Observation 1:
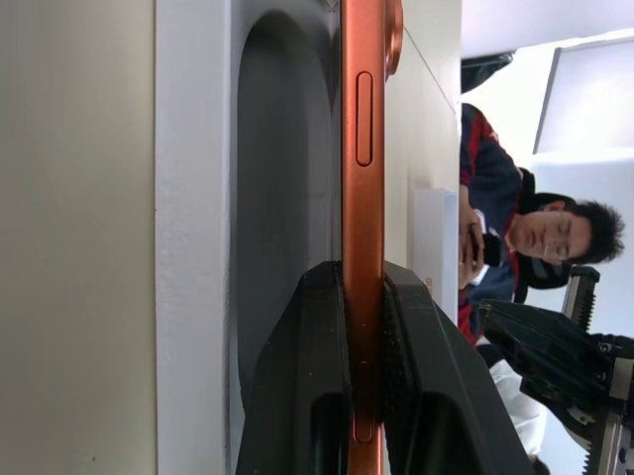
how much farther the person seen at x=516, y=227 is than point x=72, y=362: 93 centimeters
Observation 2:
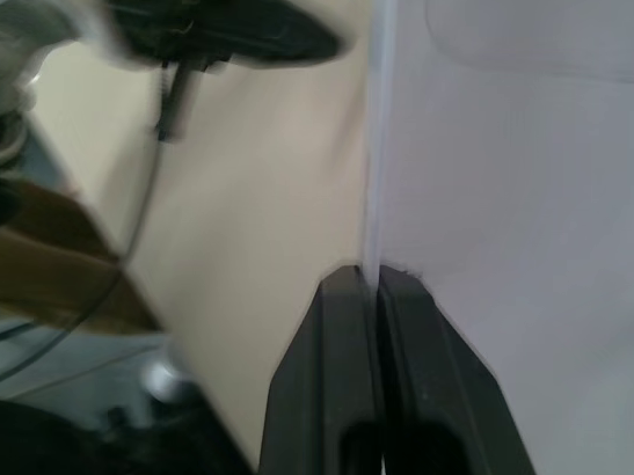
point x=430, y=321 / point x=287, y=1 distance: 17 centimeters
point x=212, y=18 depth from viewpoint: 20 centimeters
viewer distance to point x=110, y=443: 33 centimeters
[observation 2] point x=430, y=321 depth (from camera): 7 centimeters
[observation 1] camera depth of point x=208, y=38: 8 centimeters
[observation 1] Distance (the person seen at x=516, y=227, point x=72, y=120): 109 centimeters
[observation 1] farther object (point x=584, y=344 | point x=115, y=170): point x=584, y=344
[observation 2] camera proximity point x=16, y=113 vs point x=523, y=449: point x=523, y=449
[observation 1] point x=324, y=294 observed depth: 7 centimeters
